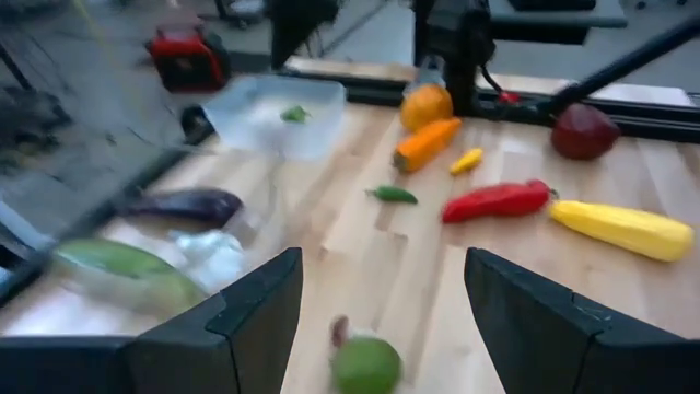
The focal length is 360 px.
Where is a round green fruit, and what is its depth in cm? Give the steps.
Location: (368, 360)
Endpoints: (333, 365), (401, 365)
Apparent span = 401 - 333 = 68 px
Physical span ~ 5.1 cm
Distance from the camera = focal length * physical span / apparent span = 360 * 5.1 / 68 = 27.0 cm
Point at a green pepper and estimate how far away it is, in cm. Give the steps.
Location: (389, 193)
Endpoints: (366, 191), (413, 195)
Apparent span = sqrt((413 - 366)**2 + (195 - 191)**2) = 47 px
Physical span ~ 6.0 cm
Distance from the camera = focal length * physical span / apparent span = 360 * 6.0 / 47 = 46.0 cm
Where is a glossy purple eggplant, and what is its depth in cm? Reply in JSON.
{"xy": [208, 206], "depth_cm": 39.9}
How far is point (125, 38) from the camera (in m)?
3.82
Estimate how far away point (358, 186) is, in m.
0.46
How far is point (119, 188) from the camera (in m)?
0.46
